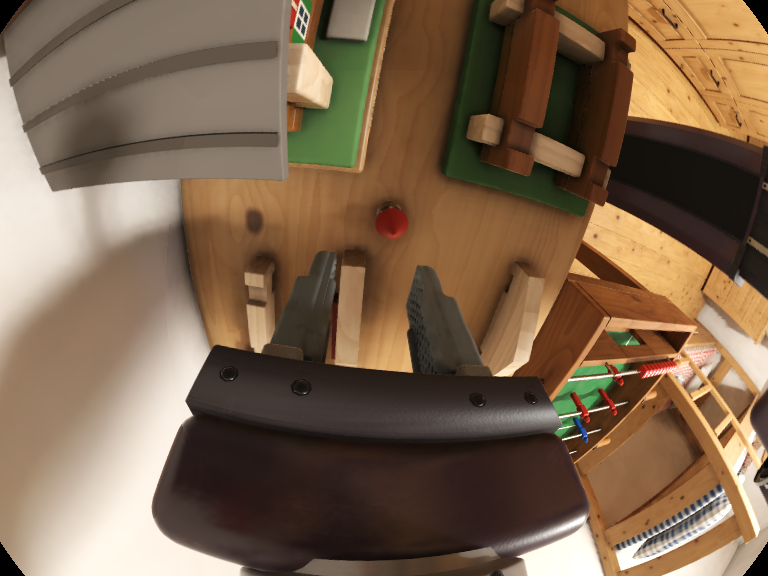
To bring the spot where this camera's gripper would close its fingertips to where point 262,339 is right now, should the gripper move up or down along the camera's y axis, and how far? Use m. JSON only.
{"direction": "down", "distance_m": 0.058}

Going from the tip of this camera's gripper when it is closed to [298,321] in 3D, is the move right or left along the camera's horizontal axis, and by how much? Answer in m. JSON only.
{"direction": "left", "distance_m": 0.023}

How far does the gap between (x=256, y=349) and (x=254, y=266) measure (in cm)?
10.5

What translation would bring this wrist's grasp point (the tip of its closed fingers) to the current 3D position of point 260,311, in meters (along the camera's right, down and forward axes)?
(-0.112, 0.027, 0.094)

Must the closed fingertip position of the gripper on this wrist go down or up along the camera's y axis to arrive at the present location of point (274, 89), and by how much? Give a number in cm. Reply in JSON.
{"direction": "up", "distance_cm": 4.4}

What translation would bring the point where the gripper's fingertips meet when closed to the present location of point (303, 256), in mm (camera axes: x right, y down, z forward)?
(-72, -26, 106)

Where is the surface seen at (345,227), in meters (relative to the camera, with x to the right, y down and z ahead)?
(-0.035, -0.055, 0.246)

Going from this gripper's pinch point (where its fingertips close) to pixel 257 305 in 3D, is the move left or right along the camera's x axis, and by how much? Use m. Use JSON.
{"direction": "left", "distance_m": 0.114}

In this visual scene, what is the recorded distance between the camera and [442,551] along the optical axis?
3.1cm

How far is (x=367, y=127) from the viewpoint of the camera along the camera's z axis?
159 mm

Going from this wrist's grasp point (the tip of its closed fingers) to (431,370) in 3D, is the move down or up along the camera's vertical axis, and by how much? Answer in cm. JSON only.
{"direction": "down", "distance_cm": 3.5}

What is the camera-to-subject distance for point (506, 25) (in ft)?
0.439

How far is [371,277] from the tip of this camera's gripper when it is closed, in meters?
0.122

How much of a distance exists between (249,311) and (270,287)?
3.2 centimetres

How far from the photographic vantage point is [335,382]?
61mm

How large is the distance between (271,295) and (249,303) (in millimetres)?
27

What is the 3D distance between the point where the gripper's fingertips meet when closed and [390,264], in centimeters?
11.7

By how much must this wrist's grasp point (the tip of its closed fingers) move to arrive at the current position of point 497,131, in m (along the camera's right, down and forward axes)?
(0.083, -0.102, 0.004)

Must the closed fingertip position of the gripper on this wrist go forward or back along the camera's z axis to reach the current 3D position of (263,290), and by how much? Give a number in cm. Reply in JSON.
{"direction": "forward", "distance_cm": 9.2}

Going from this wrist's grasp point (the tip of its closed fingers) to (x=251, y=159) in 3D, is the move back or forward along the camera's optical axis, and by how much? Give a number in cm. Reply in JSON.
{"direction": "back", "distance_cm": 8.6}
